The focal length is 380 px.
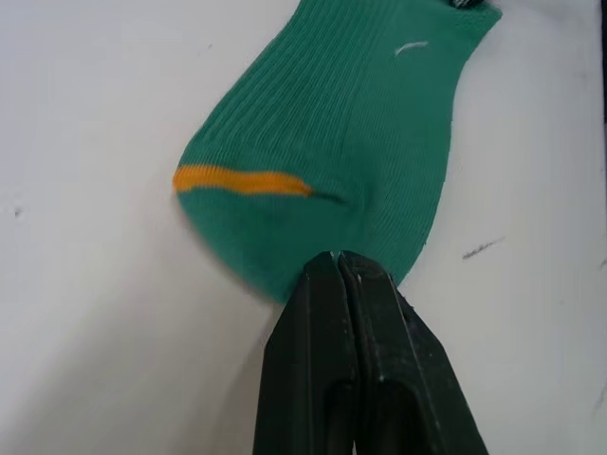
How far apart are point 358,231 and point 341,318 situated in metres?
0.044

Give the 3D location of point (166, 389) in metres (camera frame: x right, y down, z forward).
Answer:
(-0.032, 0.037, 0.085)

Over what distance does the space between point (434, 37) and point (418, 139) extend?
2.27 inches

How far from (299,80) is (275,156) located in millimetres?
31

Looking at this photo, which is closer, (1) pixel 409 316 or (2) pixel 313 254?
(1) pixel 409 316

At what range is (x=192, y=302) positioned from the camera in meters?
0.089

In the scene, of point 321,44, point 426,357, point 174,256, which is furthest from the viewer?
point 321,44

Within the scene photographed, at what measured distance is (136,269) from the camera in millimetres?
93

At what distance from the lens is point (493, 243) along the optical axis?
0.130 m

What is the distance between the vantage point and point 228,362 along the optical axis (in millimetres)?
92

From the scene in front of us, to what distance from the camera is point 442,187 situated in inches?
4.85

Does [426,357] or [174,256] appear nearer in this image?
[426,357]

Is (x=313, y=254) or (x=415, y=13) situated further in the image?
(x=415, y=13)

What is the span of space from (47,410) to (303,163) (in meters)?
0.086

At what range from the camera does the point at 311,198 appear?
0.346 ft

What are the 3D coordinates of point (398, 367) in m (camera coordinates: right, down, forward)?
(0.015, 0.022, 0.058)

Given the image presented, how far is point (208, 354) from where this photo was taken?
9.0 cm

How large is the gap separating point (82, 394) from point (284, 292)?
50 millimetres

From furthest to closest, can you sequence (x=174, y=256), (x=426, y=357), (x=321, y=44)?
(x=321, y=44), (x=174, y=256), (x=426, y=357)

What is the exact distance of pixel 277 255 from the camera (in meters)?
0.098

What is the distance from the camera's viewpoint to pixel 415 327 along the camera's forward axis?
6.6 centimetres

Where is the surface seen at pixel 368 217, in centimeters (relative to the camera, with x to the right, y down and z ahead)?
(1.8, -0.2, 10.8)
